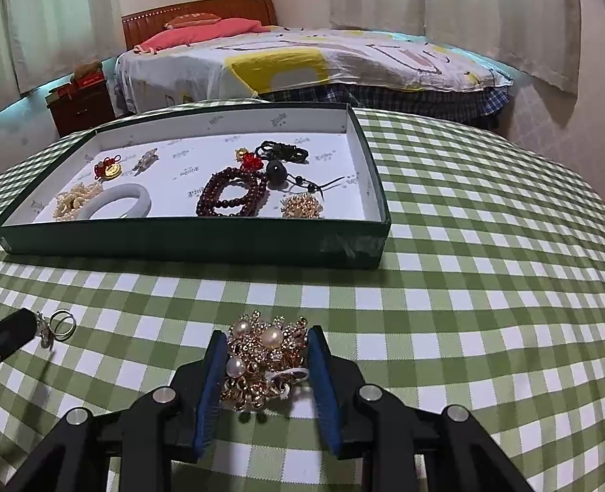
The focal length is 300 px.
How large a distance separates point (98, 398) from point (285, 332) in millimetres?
99

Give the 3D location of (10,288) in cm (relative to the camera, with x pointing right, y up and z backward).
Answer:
(-23.3, -3.0, -14.9)

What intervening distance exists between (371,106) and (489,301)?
0.655 m

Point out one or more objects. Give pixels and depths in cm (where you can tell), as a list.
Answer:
- tray [186,243]: 15.8 cm
- bangle [124,202]
- small gold ornament [303,207]: 19.9 cm
- bed [299,64]: 51.2 cm
- gold brooch [265,359]: 10.8 cm
- ring [61,324]

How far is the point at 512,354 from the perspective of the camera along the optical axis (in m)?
0.124

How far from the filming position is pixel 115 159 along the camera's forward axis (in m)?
0.293

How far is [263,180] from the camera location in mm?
217

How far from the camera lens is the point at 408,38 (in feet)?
4.364

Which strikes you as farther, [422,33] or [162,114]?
[422,33]

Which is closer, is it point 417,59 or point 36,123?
point 417,59

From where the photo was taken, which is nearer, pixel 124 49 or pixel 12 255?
pixel 12 255

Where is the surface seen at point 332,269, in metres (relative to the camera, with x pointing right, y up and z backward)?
(0.017, -0.013, -0.168)

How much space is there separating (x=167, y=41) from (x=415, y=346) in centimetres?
217.2

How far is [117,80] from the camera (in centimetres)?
164.2

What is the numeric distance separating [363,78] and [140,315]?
0.689 metres

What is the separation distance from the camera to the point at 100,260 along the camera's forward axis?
0.565ft

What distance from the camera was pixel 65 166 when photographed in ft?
0.841

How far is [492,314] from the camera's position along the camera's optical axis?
14.4cm
